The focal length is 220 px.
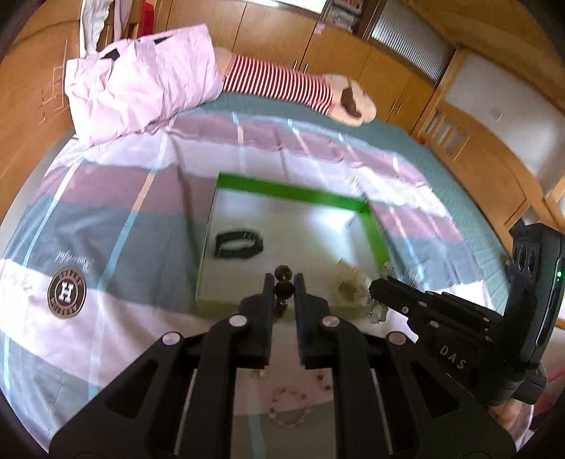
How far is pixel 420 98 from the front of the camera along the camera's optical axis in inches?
46.59

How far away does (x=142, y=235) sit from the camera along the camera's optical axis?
0.950 ft

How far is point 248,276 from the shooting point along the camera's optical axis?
1.003ft

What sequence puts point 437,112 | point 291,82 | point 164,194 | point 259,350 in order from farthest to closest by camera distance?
point 437,112
point 291,82
point 164,194
point 259,350

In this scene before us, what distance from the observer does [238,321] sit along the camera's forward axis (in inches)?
3.13

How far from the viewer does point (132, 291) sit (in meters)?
0.23

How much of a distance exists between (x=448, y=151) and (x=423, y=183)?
0.83 m

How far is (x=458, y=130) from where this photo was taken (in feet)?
3.40

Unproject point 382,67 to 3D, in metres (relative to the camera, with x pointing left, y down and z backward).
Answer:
(-0.645, -1.005, -1.010)

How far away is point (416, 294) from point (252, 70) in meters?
1.00

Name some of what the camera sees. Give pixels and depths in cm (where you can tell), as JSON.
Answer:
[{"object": "pink pillow", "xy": [141, 81], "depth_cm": 38.1}, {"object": "brown bead bracelet", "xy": [284, 278]}, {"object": "striped bedsheet", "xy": [105, 211], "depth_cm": 28.8}, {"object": "striped plush toy", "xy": [278, 84], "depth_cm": 83.5}, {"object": "pink bead bracelet", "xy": [288, 405]}, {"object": "green-walled box", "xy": [290, 190], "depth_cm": 36.4}]

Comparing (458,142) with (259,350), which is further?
(458,142)

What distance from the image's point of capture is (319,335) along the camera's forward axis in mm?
76

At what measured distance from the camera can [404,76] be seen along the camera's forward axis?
1.05m

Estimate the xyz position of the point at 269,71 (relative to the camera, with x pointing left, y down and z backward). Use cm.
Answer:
(5.7, -69.2, -80.6)

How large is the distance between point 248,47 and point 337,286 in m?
1.17

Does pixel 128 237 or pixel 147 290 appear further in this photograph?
pixel 128 237

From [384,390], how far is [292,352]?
0.23 m
